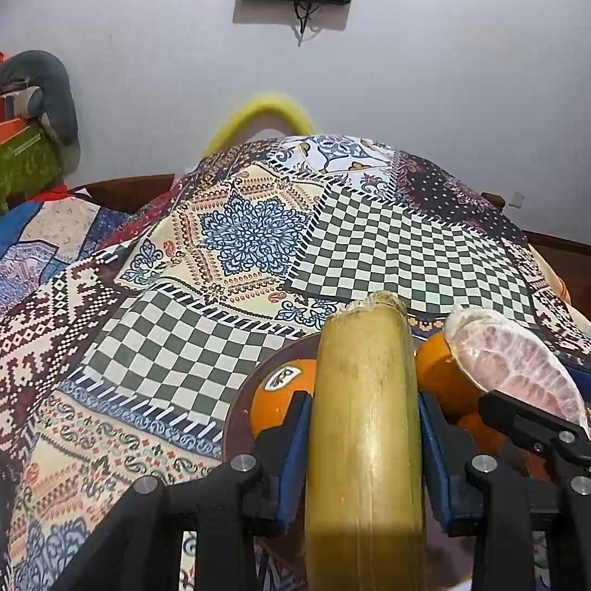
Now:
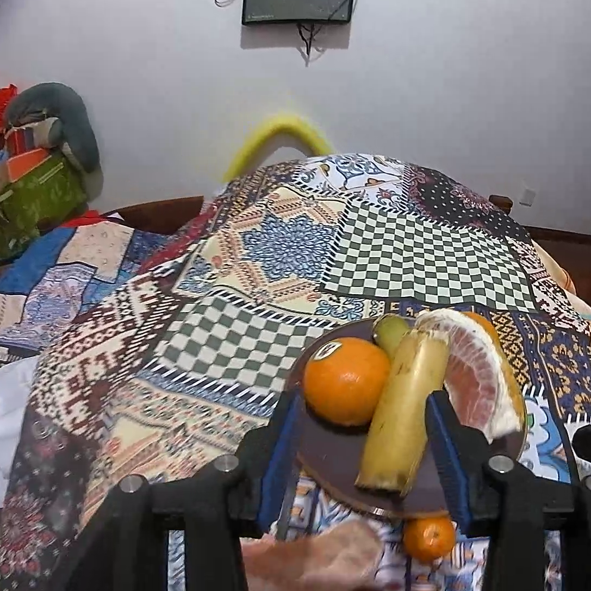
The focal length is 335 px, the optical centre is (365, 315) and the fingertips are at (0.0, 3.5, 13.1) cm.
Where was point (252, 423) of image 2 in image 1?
[186, 461]
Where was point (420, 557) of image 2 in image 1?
out of view
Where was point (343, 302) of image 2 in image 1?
[312, 305]
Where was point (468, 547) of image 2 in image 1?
out of view
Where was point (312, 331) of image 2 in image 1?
[270, 341]
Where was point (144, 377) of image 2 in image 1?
[67, 389]
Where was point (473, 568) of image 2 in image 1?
out of view
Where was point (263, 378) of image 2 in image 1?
[205, 401]
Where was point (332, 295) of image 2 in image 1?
[299, 295]
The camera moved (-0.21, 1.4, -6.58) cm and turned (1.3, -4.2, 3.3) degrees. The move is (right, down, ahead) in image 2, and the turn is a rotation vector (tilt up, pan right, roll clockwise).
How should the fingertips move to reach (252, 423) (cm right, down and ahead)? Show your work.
Match in image 1: (186, 461)
Lens distortion: too large to triangulate
Depth ≈ 23.7 cm
Right of the camera ≈ -8.7 cm
Down from the camera ≈ 8.3 cm
From the fingertips = (right, down, depth) − fingertips = (-8.7, 8.3, 23.7) − (0.0, 3.5, 13.1) = (-8.7, 4.8, 10.6) cm
Is that point where the fingertips would close? no
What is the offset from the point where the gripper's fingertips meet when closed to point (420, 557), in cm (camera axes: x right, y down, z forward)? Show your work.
Match in image 1: out of view, so can't triangulate
Depth ≈ 16.7 cm
Right of the camera ≈ 3.4 cm
Down from the camera ≈ 15.1 cm
From the fingertips = (right, down, depth) − fingertips = (3.4, 15.1, 16.7) − (0.0, 3.5, 13.1) = (3.4, 11.6, 3.6) cm
Is that point where the fingertips would close? no
